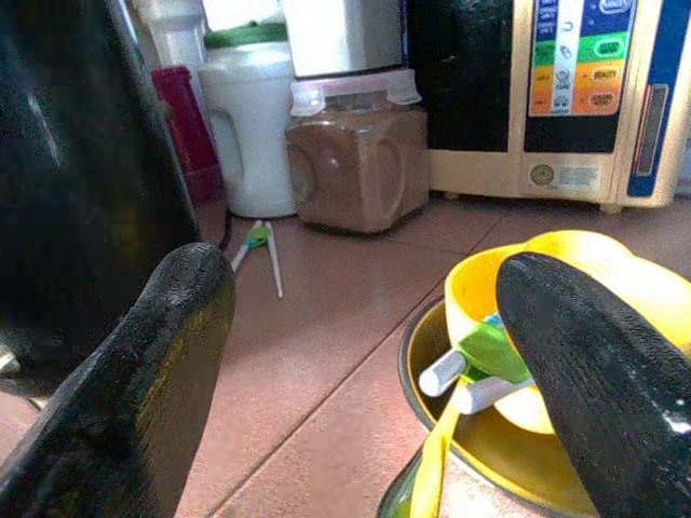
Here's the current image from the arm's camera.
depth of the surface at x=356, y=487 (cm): 18.1
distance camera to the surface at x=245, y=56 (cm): 41.6
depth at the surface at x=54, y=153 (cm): 21.2
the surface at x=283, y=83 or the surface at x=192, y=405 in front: surface at x=192, y=405
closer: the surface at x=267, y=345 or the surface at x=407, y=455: surface at x=407, y=455
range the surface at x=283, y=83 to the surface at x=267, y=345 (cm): 26.3
